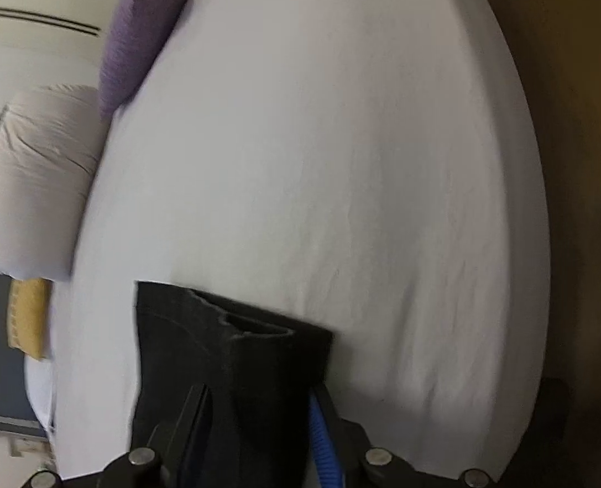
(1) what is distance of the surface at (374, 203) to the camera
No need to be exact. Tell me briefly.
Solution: Looks like 13 cm.
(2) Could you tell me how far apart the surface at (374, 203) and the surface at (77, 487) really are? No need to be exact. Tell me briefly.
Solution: Just about 13 cm.
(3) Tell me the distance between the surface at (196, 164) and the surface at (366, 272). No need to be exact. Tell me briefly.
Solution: About 19 cm, straight-line.
